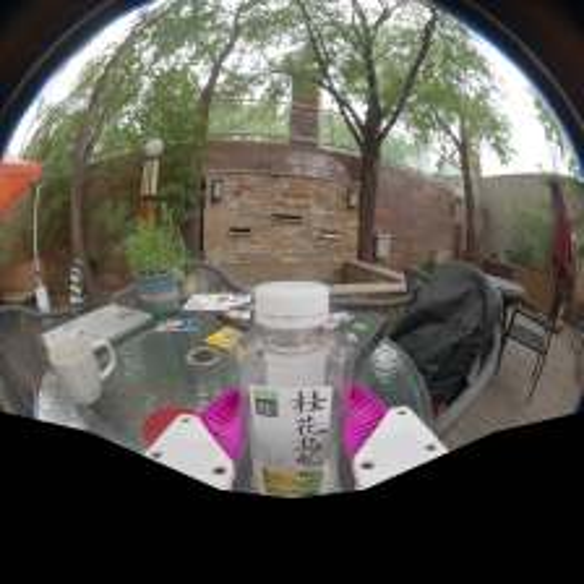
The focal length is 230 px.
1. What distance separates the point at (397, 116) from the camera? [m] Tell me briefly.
About 2.36 m from the camera.
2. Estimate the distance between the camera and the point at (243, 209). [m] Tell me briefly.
Depth: 2.96 m.
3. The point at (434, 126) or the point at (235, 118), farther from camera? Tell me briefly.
the point at (434, 126)
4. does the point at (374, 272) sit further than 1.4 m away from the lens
yes
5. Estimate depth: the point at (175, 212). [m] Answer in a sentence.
The depth is 2.34 m.
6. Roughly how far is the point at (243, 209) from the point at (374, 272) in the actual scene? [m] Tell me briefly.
Just about 1.93 m.
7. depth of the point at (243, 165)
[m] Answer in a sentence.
The point at (243, 165) sits about 2.86 m away.
